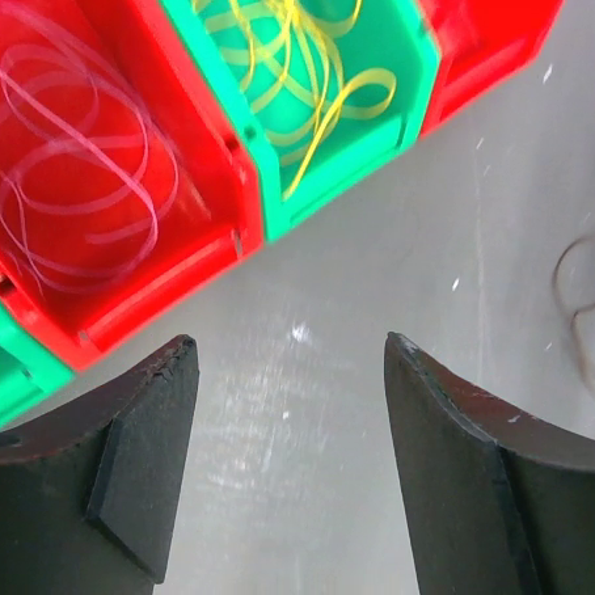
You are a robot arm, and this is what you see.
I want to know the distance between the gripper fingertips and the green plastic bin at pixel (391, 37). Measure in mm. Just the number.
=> 198
